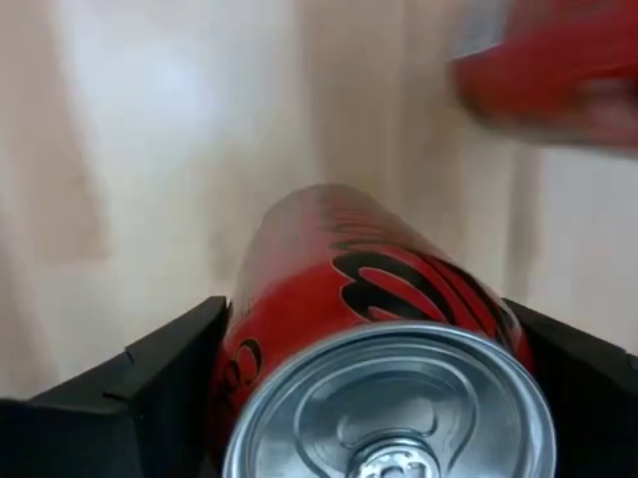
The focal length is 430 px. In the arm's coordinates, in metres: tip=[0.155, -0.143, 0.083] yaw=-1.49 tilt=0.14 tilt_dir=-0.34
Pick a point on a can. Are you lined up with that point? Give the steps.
Can: pixel (372, 383)
Spot straight below the gripper: (358, 319)
Offset right in the picture ≈ -0.002 m
Offset up in the picture ≈ 0.001 m
Picture right, in the arm's axes = (cos(yaw), sin(yaw)) = (cos(-1.49), sin(-1.49)) = (0.081, -0.997)
Picture up, in the arm's axes = (-sin(yaw), cos(yaw)) = (0.997, 0.081)
Move = offset right * picture right + offset up * picture up = -0.002 * (0.081, -0.997) + 0.001 * (0.997, 0.081) = (0.001, 0.002) m
Target = tip + move = (0.155, -0.143) + (0.001, 0.002) = (0.156, -0.141) m
Length of the move = sqrt(0.001^2 + 0.002^2) = 0.002 m
Lined up (within 0.02 m)? 0.002 < 0.02, so yes
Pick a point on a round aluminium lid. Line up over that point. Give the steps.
Round aluminium lid: pixel (404, 400)
Spot straight below the gripper: (358, 319)
Offset right in the picture ≈ 0.004 m
Offset up in the picture ≈ -0.002 m
Picture right, in the arm's axes = (cos(yaw), sin(yaw)) = (cos(-1.49), sin(-1.49)) = (0.081, -0.997)
Picture up, in the arm's axes = (-sin(yaw), cos(yaw)) = (0.997, 0.081)
Move = offset right * picture right + offset up * picture up = 0.004 * (0.081, -0.997) + (-0.002) * (0.997, 0.081) = (-0.002, -0.004) m
Target = tip + move = (0.155, -0.143) + (-0.002, -0.004) = (0.153, -0.147) m
Length of the move = sqrt((-0.002)^2 + (-0.004)^2) = 0.004 m
Lined up before the move (within 0.02 m)? 0.004 < 0.02, so yes
